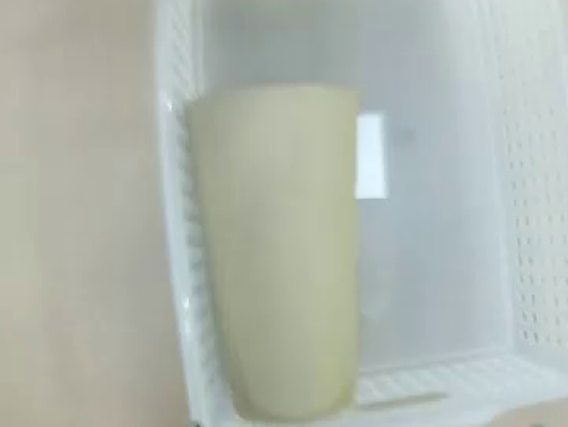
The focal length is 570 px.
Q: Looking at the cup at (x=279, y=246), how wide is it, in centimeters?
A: About 7.3 cm across.
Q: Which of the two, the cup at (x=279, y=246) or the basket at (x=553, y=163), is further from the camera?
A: That's the basket.
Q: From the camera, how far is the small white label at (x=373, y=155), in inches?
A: It's about 13.5 in away.
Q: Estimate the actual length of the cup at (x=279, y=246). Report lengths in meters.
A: It's 0.154 m long.
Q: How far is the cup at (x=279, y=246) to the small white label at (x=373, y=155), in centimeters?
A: Roughly 12.0 cm.
